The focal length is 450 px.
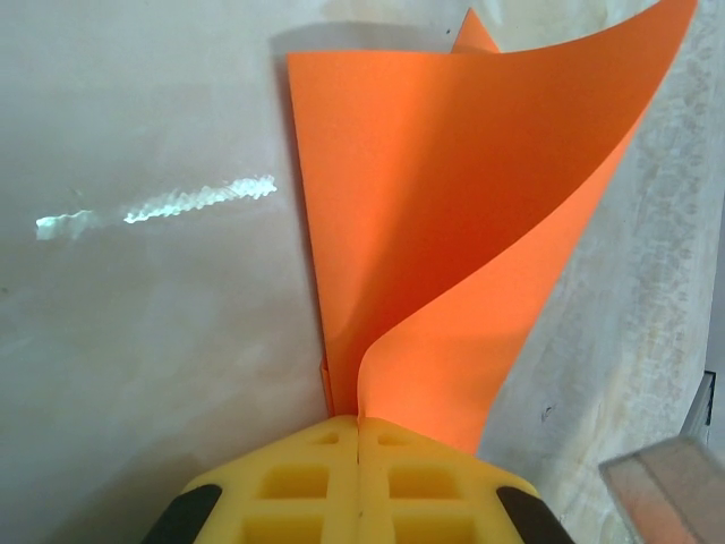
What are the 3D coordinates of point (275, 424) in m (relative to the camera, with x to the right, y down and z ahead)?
(-0.015, 0.028, 0.082)

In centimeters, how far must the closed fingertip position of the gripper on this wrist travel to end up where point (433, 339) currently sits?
2.8

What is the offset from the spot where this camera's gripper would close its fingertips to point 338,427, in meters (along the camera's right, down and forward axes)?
(-0.004, -0.006, -0.010)

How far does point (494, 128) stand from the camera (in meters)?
0.097

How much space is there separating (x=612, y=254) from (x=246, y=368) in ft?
0.654

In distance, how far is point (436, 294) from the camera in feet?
0.317

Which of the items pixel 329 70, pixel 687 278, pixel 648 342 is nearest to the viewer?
pixel 329 70

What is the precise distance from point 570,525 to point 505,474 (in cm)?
20.0

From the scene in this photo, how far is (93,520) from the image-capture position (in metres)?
0.062

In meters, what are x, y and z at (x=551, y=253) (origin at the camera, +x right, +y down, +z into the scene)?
(0.050, -0.006, 0.113)

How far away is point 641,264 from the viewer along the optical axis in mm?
256

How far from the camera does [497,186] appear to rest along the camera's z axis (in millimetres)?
97

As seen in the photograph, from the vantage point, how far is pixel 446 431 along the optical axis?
0.401 ft

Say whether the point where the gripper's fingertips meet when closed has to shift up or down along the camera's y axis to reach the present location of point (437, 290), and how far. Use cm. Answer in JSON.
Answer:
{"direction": "up", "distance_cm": 3.1}

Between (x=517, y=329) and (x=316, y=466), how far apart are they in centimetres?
7.4

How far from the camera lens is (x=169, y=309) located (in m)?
0.066

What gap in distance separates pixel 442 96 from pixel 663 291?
0.295 metres

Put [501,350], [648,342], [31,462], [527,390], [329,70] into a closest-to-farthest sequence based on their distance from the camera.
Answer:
1. [31,462]
2. [329,70]
3. [501,350]
4. [527,390]
5. [648,342]

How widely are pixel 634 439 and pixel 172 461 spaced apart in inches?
13.00

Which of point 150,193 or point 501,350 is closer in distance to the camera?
point 150,193

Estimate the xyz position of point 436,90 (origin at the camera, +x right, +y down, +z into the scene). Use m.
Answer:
(0.017, -0.039, 0.094)

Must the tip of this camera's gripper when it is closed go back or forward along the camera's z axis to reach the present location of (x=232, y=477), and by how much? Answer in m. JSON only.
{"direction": "back", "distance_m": 0.029}

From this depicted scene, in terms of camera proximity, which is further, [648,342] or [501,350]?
[648,342]

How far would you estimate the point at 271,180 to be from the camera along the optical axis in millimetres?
75

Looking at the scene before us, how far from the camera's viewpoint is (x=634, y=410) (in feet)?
0.954

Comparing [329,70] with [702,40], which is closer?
[329,70]

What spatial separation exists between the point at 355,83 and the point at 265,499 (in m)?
0.071
